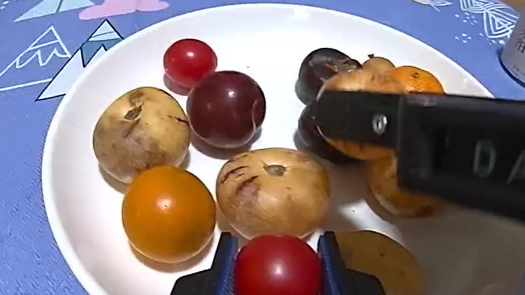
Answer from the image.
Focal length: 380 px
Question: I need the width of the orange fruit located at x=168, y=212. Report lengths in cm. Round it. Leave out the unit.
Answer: 4

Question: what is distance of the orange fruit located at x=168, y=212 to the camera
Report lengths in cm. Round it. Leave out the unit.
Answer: 13

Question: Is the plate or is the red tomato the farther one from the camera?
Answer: plate

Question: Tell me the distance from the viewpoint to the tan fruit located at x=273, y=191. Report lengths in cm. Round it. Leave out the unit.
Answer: 14

